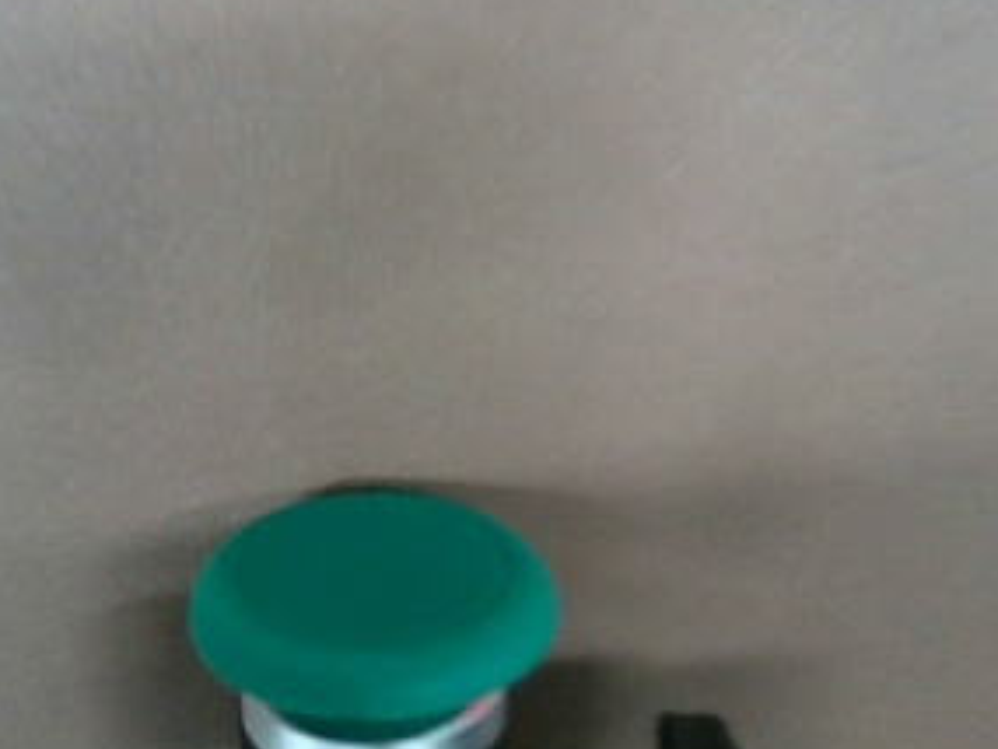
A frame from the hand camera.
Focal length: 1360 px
Edge to edge, how wide is the green button?
1: 64 millimetres
2: 38 millimetres
2: 38 millimetres
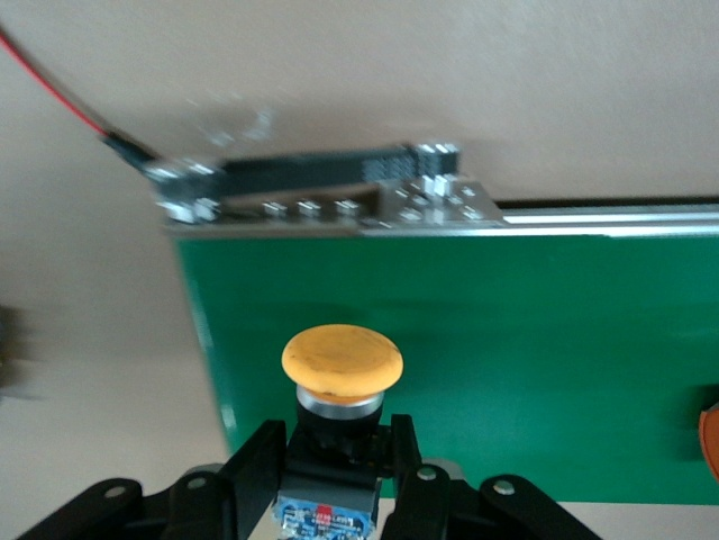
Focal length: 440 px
Edge to edge, how wide is the yellow-capped button at (343, 362)?
1: 106 millimetres
2: 66 millimetres
3: 170 millimetres
4: 41 millimetres
4: 41 millimetres
